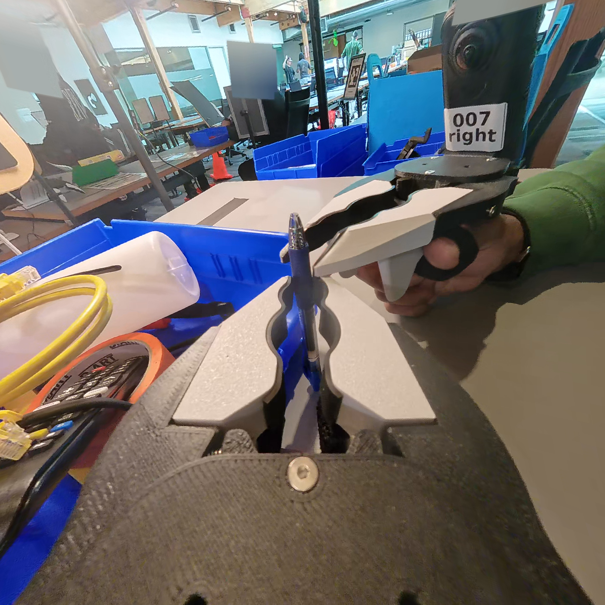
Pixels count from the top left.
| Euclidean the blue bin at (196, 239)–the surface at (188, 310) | 76 mm |
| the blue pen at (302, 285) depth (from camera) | 139 mm |
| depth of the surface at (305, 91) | 2057 mm |
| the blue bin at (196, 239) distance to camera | 250 mm |
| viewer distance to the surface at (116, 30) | 4750 mm |
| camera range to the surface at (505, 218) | 198 mm |
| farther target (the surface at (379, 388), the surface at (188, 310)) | The surface at (188, 310) |
